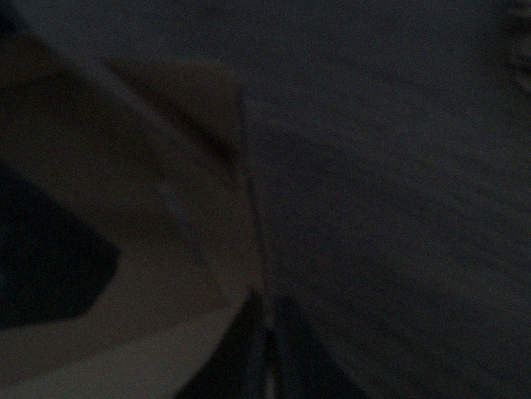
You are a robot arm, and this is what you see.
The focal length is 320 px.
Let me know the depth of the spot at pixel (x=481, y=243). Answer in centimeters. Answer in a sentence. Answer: The estimated depth of the spot at pixel (x=481, y=243) from the camera is 16.7 centimeters.
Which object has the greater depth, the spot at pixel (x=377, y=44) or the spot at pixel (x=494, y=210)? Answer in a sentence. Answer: Between the spot at pixel (x=377, y=44) and the spot at pixel (x=494, y=210), the one lying at greater depth is the spot at pixel (x=377, y=44).
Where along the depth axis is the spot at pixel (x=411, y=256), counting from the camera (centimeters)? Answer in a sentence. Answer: As far as I can tell, the spot at pixel (x=411, y=256) is 16.9 centimeters from the camera.
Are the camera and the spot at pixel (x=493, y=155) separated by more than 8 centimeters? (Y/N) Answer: Y
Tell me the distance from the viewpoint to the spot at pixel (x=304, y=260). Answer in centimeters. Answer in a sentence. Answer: The depth of the spot at pixel (x=304, y=260) is 17.8 centimeters.
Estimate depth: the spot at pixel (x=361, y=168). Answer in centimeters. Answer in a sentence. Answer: From the viewpoint of this photo, the spot at pixel (x=361, y=168) is 20.2 centimeters away.
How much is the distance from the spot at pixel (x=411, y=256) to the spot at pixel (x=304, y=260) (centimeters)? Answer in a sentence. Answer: The segment joining the spot at pixel (x=411, y=256) and the spot at pixel (x=304, y=260) has a length of 5.7 centimeters.
